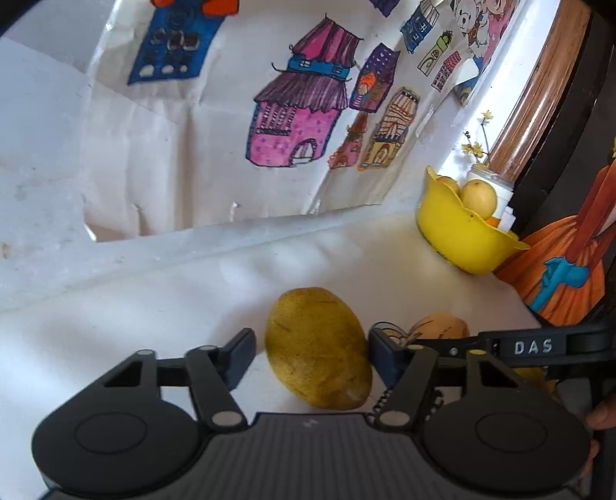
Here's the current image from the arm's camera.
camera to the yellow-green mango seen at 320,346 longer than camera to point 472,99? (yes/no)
No
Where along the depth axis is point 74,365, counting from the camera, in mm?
Around 98 millimeters
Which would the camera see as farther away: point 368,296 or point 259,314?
Point 368,296
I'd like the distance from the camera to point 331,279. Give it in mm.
Around 251 millimeters
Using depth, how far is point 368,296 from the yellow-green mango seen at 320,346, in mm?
Around 144 millimeters
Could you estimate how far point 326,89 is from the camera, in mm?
Around 169 millimeters
